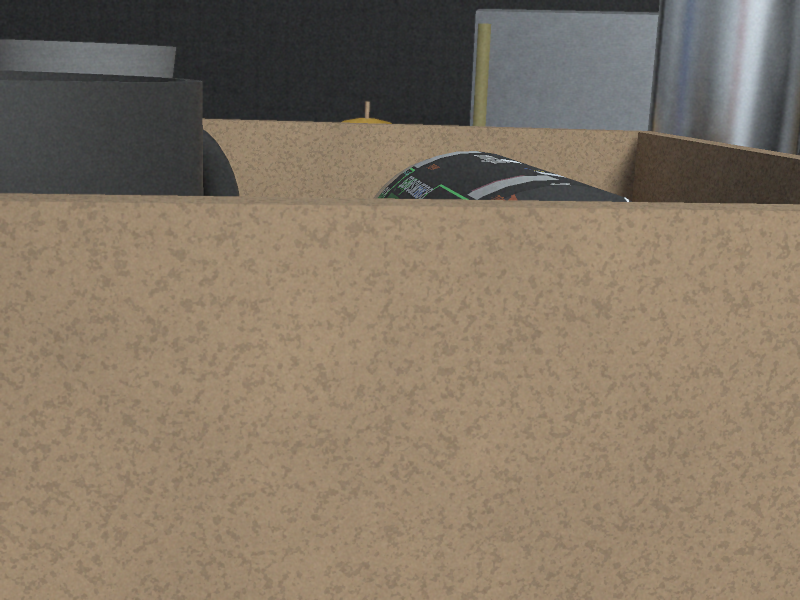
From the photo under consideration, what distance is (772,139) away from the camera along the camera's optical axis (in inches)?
15.77

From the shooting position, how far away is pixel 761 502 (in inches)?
6.25

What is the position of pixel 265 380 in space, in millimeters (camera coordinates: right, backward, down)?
(-19, -140, 11)

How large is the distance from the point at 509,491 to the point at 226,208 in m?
0.060

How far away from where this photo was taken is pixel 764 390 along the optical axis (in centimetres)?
15.4

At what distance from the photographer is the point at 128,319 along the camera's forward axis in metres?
0.134

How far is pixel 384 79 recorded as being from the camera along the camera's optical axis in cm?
331.6

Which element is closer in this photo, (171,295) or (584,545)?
(171,295)

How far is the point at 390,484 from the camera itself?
0.147 m

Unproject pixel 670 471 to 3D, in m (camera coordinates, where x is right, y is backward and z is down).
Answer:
(0.042, -0.155, 0.027)

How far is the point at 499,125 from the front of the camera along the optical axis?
6.878 feet

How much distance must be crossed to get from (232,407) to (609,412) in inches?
2.21

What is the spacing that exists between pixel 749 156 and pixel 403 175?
0.095m

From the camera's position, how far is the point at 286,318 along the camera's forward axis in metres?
0.138

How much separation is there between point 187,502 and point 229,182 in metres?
0.130

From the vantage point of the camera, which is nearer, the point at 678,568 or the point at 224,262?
the point at 224,262

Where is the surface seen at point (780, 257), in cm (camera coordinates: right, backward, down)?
(5.7, -14.9, -0.6)

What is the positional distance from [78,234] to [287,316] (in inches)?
1.17

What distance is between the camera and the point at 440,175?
257 mm

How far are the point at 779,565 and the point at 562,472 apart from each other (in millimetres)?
42
